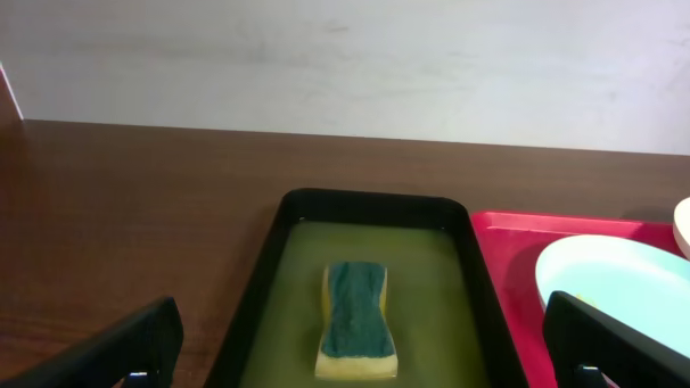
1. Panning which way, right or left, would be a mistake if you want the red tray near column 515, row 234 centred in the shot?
Left.
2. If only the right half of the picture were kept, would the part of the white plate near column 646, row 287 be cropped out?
No.
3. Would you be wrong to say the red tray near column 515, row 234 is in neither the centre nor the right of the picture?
Yes.
